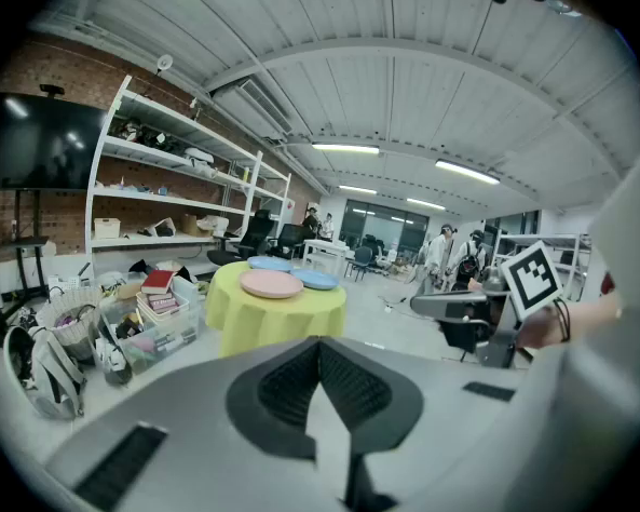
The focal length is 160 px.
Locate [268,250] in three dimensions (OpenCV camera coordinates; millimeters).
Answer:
(-900, -104, 2752)

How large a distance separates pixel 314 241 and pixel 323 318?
6.603ft

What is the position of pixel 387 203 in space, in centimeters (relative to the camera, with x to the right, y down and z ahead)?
(237.7, -183.7, 531.5)

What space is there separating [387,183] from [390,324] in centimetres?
411.5

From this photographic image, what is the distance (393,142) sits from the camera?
2475 millimetres

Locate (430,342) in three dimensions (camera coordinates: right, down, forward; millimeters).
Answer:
(1338, 1055, 1617)

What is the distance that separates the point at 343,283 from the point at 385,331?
158.1 centimetres

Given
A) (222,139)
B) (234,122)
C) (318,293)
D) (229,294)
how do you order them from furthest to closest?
(234,122) > (222,139) > (318,293) > (229,294)

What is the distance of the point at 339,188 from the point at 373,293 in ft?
13.736

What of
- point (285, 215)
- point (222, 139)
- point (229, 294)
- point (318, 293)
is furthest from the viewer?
point (285, 215)

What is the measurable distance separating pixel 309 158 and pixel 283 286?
14.763 ft

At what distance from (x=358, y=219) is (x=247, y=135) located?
4248 mm

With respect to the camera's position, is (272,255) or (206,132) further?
(272,255)

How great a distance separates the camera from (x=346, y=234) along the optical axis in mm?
5721

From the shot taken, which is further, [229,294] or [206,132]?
[206,132]

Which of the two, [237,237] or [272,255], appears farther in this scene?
[272,255]

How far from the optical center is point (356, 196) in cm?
563.5

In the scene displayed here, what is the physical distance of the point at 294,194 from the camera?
473.7 cm

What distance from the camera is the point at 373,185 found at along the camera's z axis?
4757 millimetres

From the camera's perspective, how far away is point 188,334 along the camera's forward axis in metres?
0.907

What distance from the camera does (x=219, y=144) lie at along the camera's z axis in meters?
1.691

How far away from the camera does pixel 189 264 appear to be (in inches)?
74.76

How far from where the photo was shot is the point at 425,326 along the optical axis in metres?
2.033
